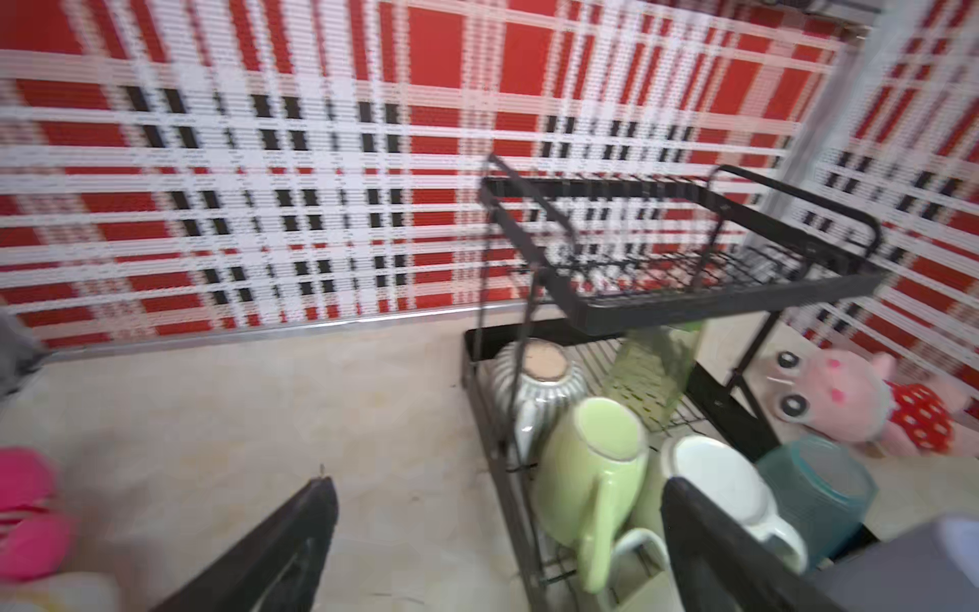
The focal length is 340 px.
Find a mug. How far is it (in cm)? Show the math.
Location: (593, 457)
Endpoints: (563, 544), (616, 402)
Size in the image = √((616 - 563)² + (544 - 402)²) = 152 px
Physical size ≈ 11.6 cm
Depth = focal length · physical size / size in the image = 340 · 11.6 / 152 = 25.9 cm
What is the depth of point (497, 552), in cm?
30.5
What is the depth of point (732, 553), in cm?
6.7
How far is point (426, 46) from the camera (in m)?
0.402
